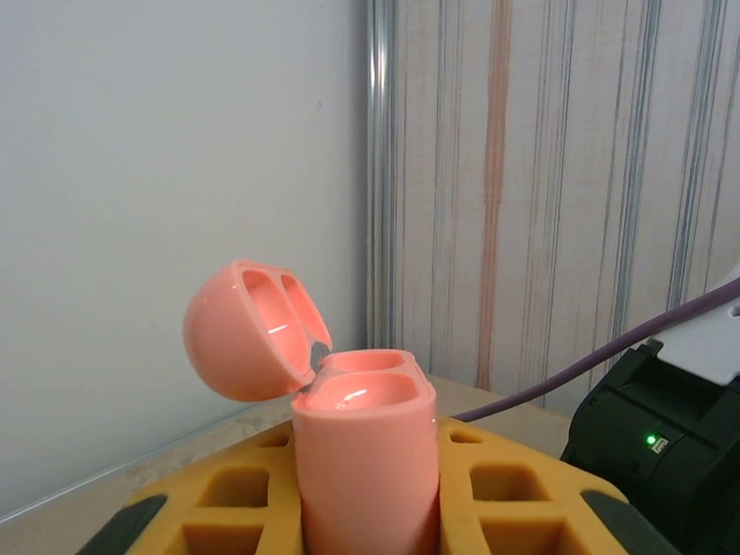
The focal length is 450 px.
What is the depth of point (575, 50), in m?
0.713
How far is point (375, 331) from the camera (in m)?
1.029
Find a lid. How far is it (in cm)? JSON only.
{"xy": [252, 324], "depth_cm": 5.8}
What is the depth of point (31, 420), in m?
0.584
